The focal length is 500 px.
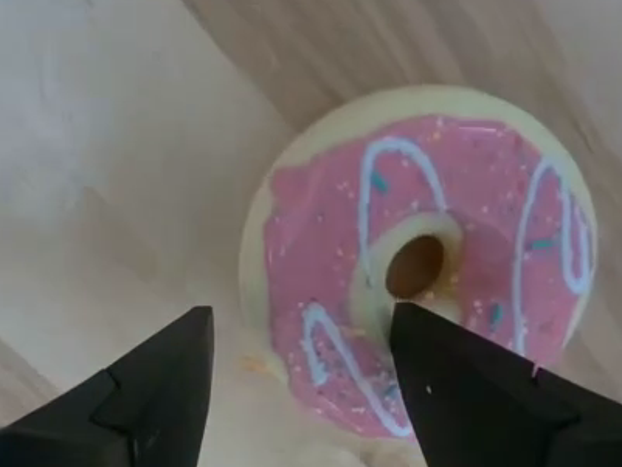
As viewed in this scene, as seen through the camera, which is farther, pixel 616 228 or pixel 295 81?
pixel 616 228

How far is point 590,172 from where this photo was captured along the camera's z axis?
145 mm

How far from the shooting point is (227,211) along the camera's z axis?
0.123 metres

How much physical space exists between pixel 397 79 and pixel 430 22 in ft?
0.050

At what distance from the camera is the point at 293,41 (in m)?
0.117

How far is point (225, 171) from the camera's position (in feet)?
0.395

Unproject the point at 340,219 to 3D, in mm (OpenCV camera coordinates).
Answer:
(6, -3, 104)

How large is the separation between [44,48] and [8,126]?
0.062ft

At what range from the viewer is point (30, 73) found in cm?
10.5

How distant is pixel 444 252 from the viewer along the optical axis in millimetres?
126

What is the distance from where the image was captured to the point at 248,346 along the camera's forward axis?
13.4 centimetres

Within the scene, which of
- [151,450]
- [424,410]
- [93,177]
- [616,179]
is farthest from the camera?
[616,179]

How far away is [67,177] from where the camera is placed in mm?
112

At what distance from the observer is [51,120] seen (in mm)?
108

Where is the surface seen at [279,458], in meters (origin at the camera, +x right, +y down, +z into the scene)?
(-0.009, 0.065, 0.145)

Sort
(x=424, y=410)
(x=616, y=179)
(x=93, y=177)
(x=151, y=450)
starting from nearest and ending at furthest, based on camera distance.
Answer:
(x=151, y=450) → (x=424, y=410) → (x=93, y=177) → (x=616, y=179)

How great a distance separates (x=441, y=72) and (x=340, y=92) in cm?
2.6

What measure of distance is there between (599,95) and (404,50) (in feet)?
0.185

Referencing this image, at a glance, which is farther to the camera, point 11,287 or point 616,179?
point 616,179

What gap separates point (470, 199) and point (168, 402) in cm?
7.5

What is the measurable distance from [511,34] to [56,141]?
0.370 ft

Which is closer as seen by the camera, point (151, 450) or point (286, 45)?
point (151, 450)

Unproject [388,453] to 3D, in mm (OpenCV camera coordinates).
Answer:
(23, 67, 153)
